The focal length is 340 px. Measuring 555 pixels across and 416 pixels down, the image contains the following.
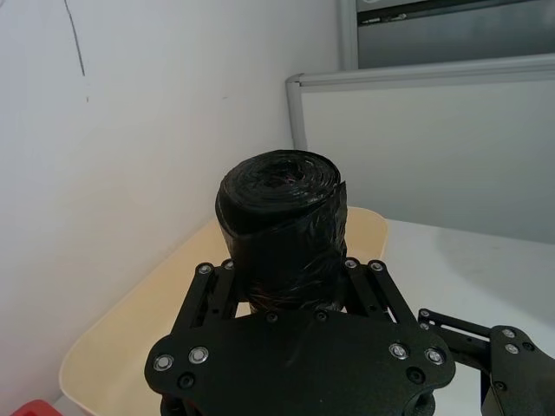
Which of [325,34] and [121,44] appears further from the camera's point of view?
[325,34]

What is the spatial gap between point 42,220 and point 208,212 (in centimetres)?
26.6

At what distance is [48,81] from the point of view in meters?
0.328

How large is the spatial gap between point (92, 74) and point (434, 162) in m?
0.609

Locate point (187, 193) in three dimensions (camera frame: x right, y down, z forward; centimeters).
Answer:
(-13.7, -2.4, 52.6)

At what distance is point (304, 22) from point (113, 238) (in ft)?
2.244

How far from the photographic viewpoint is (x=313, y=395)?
0.094 m

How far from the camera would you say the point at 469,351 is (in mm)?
151

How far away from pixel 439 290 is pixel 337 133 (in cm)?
39.9

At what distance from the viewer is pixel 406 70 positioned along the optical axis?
0.633 m

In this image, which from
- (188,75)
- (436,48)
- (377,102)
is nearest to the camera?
(188,75)

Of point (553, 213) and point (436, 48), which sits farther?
point (436, 48)

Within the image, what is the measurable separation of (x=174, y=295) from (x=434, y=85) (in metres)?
0.567

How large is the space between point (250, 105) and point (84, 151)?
350mm

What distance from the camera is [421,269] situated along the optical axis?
0.549 metres

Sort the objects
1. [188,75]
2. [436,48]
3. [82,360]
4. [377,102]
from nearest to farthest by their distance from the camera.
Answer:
1. [82,360]
2. [188,75]
3. [377,102]
4. [436,48]

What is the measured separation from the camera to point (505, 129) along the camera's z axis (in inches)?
23.43

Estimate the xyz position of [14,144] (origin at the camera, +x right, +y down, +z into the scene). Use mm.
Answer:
(-240, -60, 309)

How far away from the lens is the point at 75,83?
1.159 ft

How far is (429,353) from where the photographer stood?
0.348 ft

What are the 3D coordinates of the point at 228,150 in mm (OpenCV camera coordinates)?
(-86, -105, 609)

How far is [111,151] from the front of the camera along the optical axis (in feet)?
1.315

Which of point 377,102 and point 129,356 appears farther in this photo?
point 377,102
